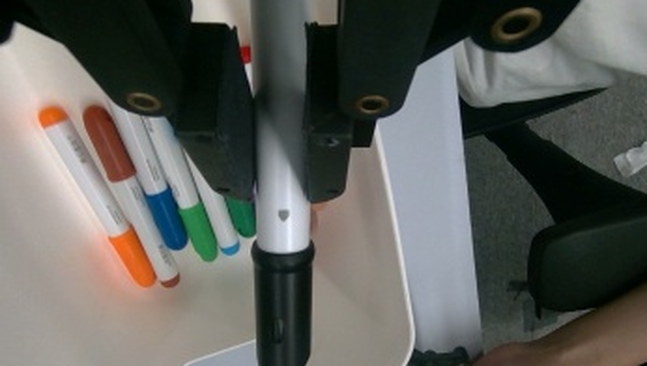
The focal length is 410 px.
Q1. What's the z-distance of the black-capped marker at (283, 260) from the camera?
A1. 96 mm

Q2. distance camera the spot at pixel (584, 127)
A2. 1109 mm

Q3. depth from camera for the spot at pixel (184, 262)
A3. 294 mm

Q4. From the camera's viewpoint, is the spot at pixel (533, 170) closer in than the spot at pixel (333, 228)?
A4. nope

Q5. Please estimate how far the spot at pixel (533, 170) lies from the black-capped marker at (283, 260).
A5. 476 mm

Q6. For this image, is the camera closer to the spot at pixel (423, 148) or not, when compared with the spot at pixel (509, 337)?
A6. yep

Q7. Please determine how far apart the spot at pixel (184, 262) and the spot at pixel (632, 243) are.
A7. 358 mm

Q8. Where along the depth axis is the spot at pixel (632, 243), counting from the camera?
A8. 331 mm

